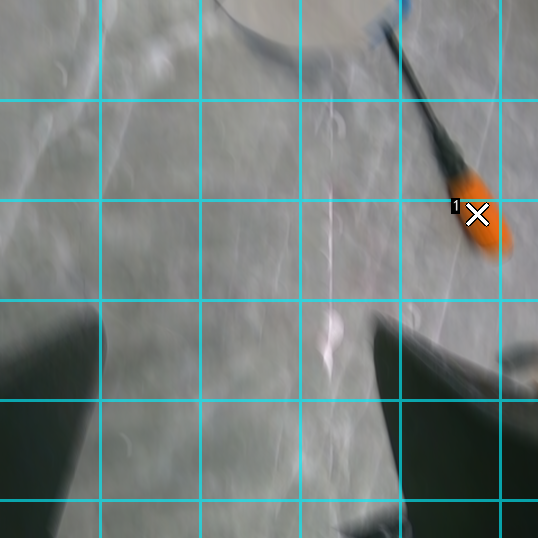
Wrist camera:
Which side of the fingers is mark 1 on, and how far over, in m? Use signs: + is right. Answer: +0.167
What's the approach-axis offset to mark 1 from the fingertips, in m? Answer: 0.177
